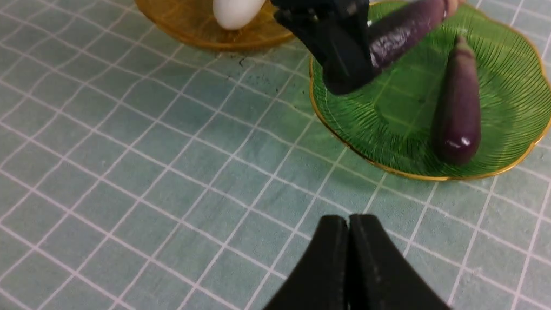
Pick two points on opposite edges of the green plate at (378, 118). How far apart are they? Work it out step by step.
True size: about 22.7 cm
Opposite edges: (341, 139), (543, 67)
Size in pixels = sqrt((543 - 341)^2 + (139 - 67)^2) = 214 px
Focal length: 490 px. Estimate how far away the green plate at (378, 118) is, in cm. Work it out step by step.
Distance from the camera = focal length * true size / size in pixels = 490 * 22.7 / 214 = 52.0 cm
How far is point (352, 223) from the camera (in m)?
0.111
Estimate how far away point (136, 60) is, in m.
0.565
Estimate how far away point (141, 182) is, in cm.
46.7
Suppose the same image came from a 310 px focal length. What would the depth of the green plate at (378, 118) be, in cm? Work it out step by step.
Distance from the camera = focal length * true size / size in pixels = 310 * 22.7 / 214 = 32.9 cm
